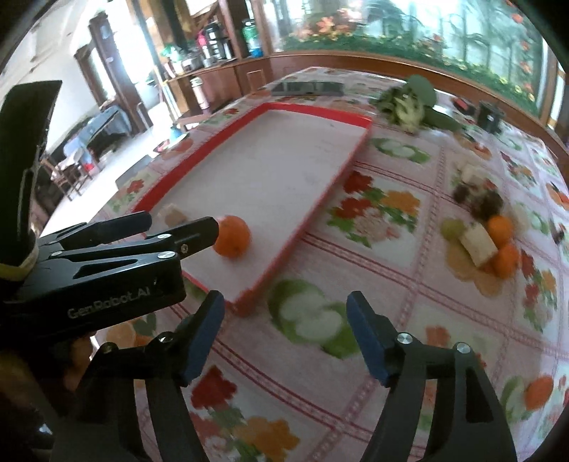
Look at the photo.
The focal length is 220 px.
A straight line from the red-rimmed tray at (278, 195) to the pale beige fruit chunk at (173, 215) would be 4.7 inches long.
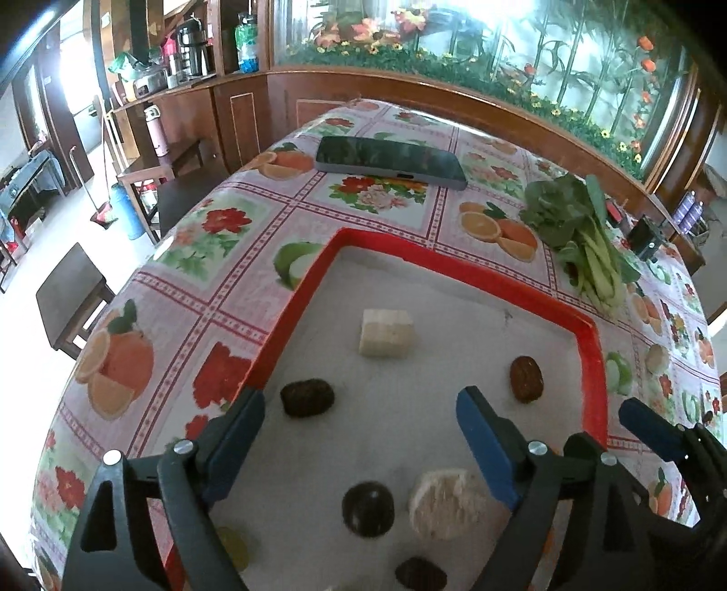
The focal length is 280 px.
A straight line from the dark phone at (391, 162) to the red-rimmed tray at (459, 273) would be 6.5 inches long.
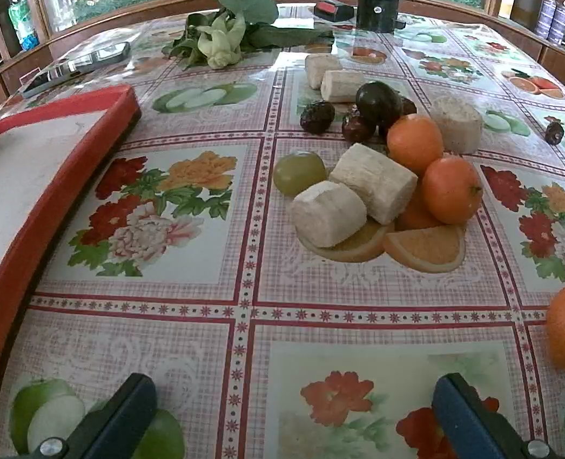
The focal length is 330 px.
A straight line from the phone at (78, 63) to the green grape at (300, 171) would be 16.9 inches long.
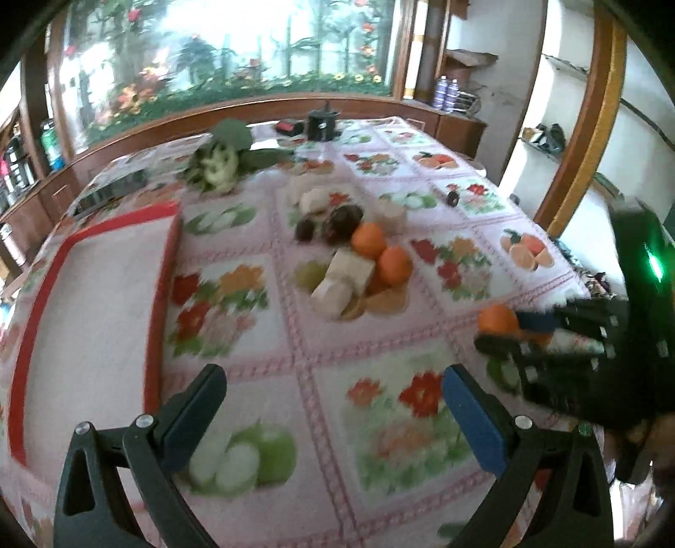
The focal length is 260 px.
A straight line from the red-rimmed tray at (162, 290) to the spot at pixel (175, 351) would be 2.0 inches long.
